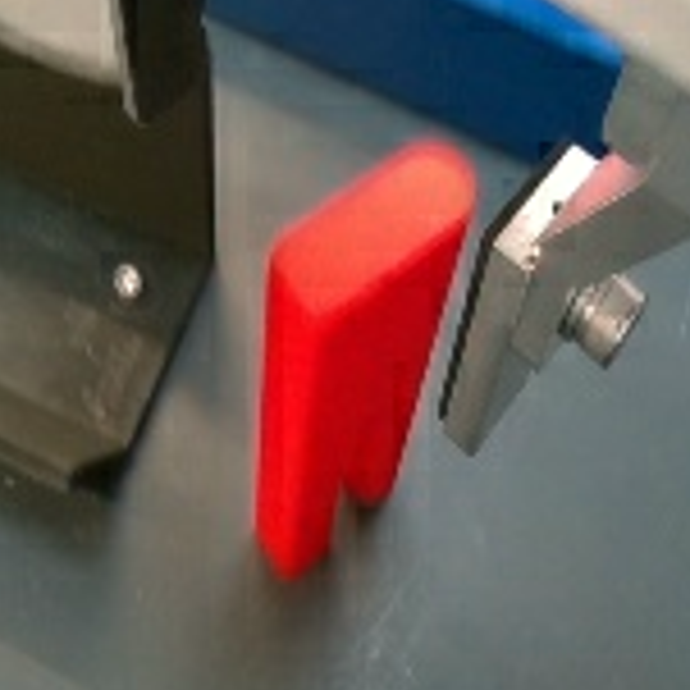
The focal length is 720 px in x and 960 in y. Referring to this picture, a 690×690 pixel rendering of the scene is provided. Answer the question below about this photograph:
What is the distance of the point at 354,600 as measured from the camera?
227mm

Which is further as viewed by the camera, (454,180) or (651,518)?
(651,518)

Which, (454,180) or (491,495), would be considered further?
(491,495)

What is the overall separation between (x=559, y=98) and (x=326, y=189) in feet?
0.328

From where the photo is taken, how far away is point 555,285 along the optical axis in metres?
0.116

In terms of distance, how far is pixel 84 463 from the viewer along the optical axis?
20.1cm

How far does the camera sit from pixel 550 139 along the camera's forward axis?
1.045 feet

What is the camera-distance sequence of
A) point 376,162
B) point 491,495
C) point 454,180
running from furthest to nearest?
point 376,162 → point 491,495 → point 454,180

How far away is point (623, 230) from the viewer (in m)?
0.104

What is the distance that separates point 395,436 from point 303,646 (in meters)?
0.056

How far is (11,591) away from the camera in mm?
212

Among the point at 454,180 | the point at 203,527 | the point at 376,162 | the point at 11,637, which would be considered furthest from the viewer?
the point at 376,162

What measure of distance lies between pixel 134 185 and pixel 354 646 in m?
0.148

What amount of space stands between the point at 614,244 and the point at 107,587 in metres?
0.172

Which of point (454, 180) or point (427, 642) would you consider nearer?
point (454, 180)

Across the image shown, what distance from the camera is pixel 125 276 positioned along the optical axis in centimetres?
25.8

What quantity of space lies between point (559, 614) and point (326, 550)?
76mm

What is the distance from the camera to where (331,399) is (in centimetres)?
17.1

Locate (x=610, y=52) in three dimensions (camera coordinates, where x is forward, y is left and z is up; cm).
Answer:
(29.1, -10.3, 8.6)

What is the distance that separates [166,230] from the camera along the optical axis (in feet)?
0.897

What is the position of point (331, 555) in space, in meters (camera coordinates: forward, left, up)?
(0.233, 0.005, -0.052)

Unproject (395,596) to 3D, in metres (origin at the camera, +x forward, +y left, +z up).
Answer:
(0.229, -0.016, -0.060)

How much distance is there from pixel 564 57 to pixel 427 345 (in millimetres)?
149
